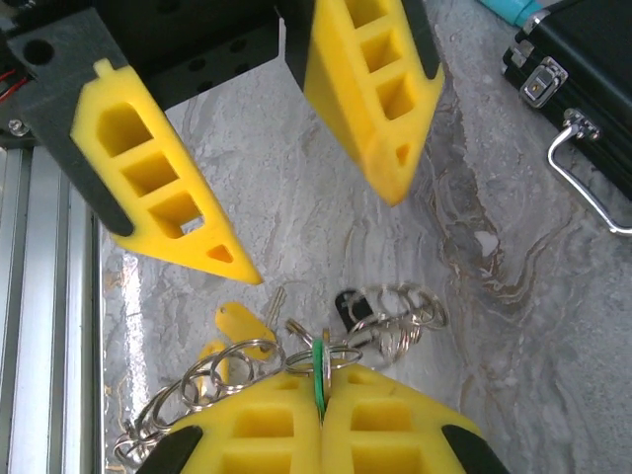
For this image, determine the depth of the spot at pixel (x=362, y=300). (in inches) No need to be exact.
11 in
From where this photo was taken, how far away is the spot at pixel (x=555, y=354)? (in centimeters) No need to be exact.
28 cm
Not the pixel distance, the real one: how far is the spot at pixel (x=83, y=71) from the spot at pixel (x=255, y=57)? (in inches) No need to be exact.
3 in
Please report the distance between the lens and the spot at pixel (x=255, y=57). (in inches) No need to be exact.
6 in
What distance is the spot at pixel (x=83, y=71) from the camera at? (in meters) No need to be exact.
0.09 m
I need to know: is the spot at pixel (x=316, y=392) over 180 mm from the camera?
nope
